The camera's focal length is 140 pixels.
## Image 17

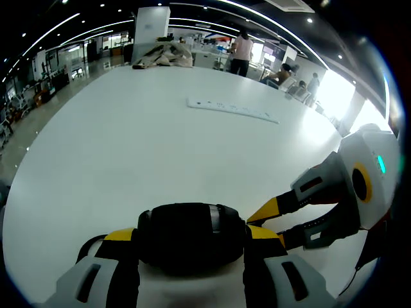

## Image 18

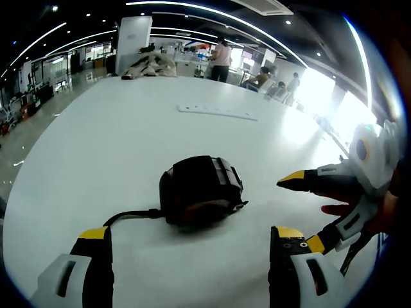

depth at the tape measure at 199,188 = 11.0 cm.
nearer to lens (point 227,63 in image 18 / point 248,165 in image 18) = Point 248,165 in image 18.
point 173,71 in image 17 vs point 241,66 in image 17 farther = Point 241,66 in image 17.
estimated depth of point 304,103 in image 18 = 338.9 cm.
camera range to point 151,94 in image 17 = 34.4 cm.
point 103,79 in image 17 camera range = 43.0 cm.
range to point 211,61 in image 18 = 231.6 cm.
